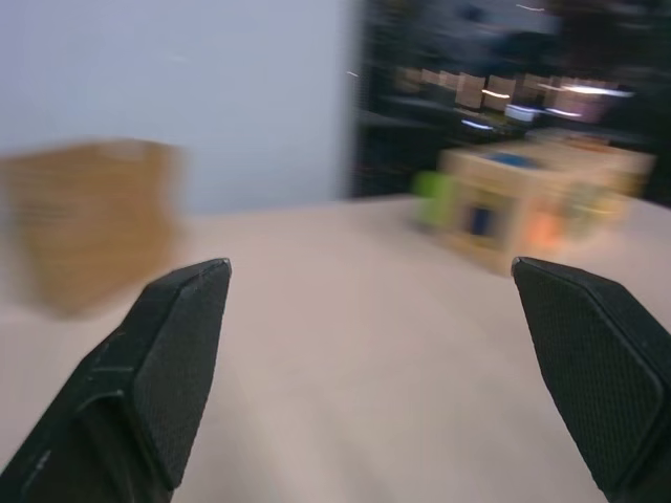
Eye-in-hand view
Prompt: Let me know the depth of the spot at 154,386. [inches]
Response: 2.4 inches

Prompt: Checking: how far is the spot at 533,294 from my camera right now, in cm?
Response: 9.3 centimeters

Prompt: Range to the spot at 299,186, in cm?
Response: 82.9 centimeters

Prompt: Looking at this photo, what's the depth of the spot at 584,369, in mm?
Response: 72 millimeters

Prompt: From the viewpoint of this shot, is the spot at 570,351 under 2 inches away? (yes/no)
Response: No

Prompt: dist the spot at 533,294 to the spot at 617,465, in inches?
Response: 1.5 inches

